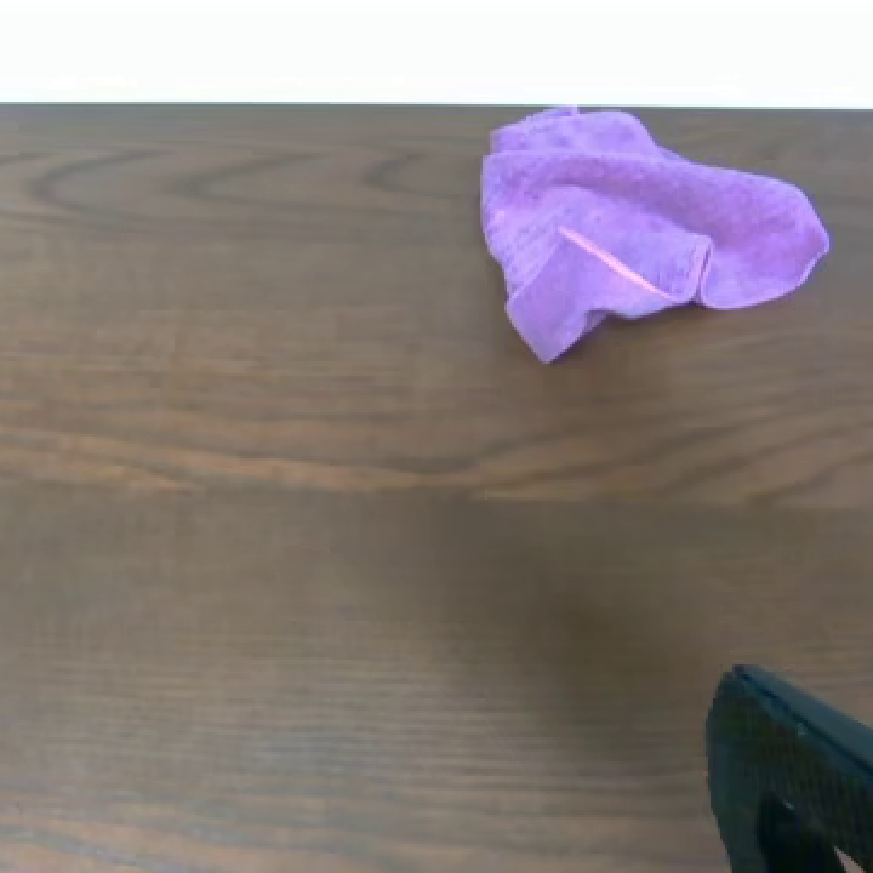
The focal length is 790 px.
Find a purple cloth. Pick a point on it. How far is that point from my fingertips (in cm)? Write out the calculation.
Where the fingertips would meet: pixel (320, 721), depth ≈ 9.5 cm
Purple cloth: pixel (634, 231), depth ≈ 47.2 cm
Ahead = object depth − fingertip depth = 47.2 − 9.5 = 37.7 cm
Right of the fingertips ≈ 18.8 cm
Down from the fingertips ≈ -15.6 cm
Total distance = √(ahead² + right² + down²) = √(37.7² + 18.8² + (-15.6)²) = 44.9 cm
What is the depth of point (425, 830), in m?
0.320
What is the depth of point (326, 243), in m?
0.519
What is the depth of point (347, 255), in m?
0.511
